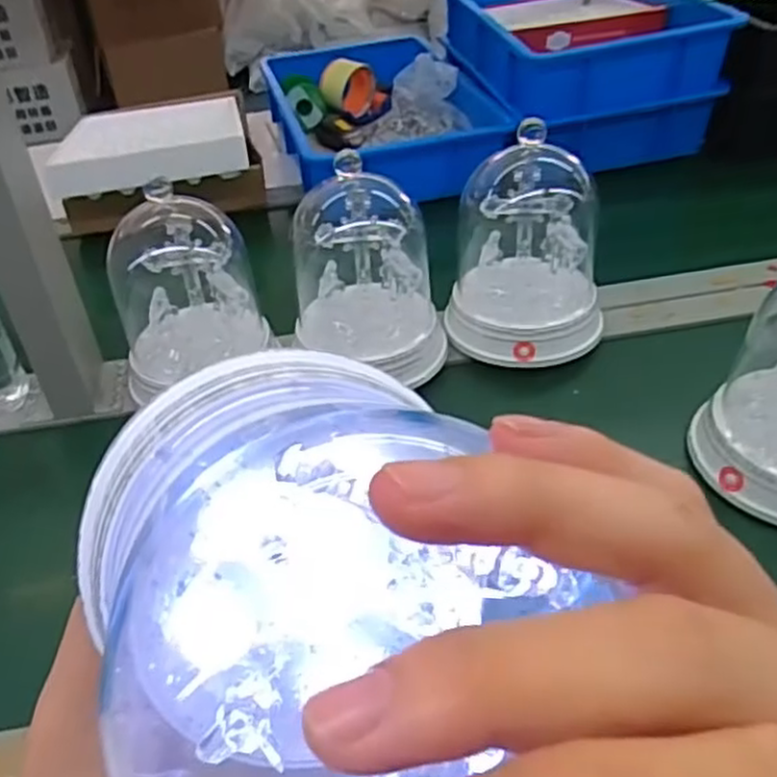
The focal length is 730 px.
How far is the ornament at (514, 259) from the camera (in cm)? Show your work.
Edge pixels: (527, 117), (539, 368)
Real size ≈ 23.6 cm
Size in pixels = √((539 − 527)² + (368 − 117)²) = 251 px
Distance from the camera = focal length × real size ÷ size in pixels = 730 × 23.6 ÷ 251 = 68.6 cm
